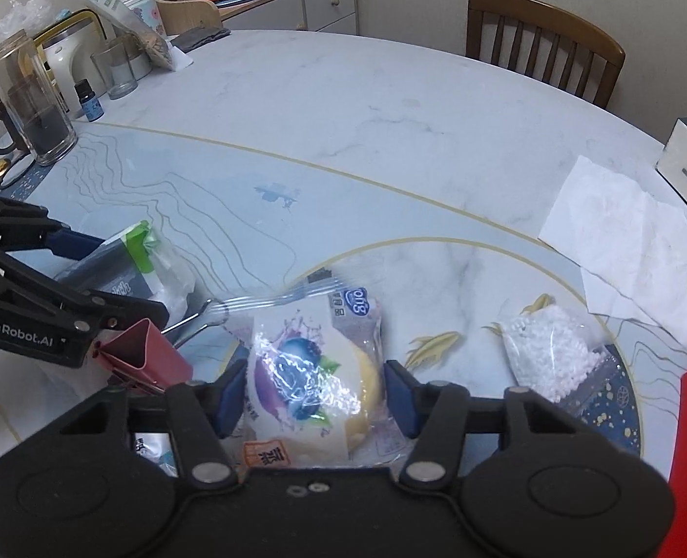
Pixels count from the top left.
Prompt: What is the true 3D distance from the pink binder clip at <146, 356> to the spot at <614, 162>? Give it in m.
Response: 0.418 m.

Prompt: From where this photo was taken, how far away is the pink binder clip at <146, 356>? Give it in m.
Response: 0.134 m.

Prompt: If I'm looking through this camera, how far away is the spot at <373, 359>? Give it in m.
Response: 0.131 m.

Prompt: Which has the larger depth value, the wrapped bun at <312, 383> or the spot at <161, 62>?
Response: The spot at <161, 62>.

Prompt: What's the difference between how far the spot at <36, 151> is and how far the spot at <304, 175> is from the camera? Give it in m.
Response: 0.040 m.

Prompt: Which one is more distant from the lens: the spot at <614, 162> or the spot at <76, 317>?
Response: The spot at <614, 162>.

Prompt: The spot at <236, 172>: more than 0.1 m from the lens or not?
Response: Yes.

